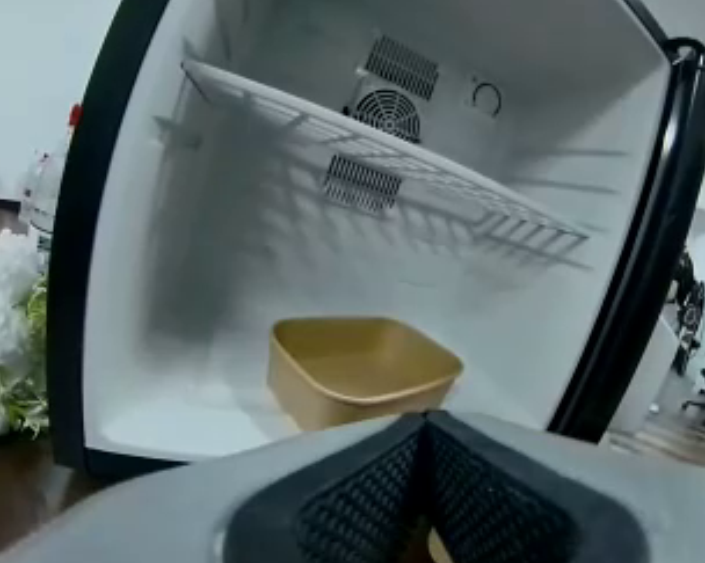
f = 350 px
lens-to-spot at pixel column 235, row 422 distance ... 243 millimetres
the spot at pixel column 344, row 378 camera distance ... 340 millimetres
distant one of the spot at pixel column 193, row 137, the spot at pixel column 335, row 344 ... The spot at pixel column 335, row 344
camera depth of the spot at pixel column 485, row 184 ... 236 millimetres
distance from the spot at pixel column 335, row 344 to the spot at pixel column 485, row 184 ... 208 millimetres
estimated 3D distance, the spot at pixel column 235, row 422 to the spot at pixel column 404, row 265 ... 281 millimetres
